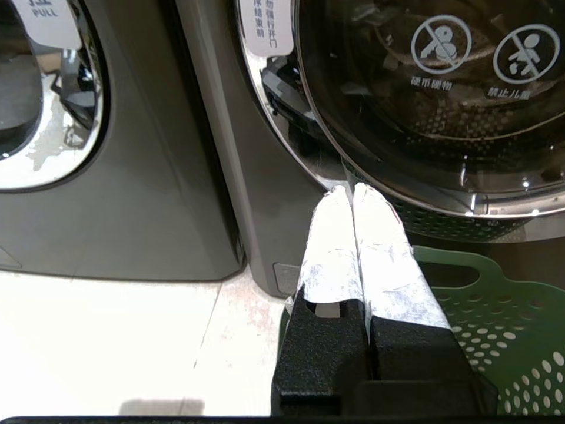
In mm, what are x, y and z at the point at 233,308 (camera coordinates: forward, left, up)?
(790, 97, -195)

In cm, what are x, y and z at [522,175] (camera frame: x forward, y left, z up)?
(42.7, -28.3, 4.4)

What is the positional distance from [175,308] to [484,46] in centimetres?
71.2

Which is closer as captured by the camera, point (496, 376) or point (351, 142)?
point (351, 142)

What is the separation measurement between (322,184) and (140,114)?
250 millimetres

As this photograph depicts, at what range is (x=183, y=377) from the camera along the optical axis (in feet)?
2.347

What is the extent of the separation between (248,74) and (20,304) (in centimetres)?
75.9

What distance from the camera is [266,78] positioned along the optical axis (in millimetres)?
405

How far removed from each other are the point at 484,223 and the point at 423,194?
0.310 feet

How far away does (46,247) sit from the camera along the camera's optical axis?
778mm

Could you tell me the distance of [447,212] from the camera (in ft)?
1.536

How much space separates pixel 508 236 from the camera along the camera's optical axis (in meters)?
0.484

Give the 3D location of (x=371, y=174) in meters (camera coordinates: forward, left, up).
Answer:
(0.454, -0.108, 0.046)

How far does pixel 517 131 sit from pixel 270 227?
14.40 inches

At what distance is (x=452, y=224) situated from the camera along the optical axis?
492 millimetres

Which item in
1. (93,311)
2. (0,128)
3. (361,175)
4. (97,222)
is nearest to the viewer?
(361,175)

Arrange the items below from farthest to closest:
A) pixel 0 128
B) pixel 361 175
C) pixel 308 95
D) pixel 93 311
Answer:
1. pixel 93 311
2. pixel 0 128
3. pixel 361 175
4. pixel 308 95

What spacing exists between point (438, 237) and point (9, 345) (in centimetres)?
83.4

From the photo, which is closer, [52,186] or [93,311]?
[52,186]

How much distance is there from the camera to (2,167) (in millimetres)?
608

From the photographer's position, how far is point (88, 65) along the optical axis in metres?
0.466

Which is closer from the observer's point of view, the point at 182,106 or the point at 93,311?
the point at 182,106

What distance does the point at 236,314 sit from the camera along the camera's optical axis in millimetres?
781
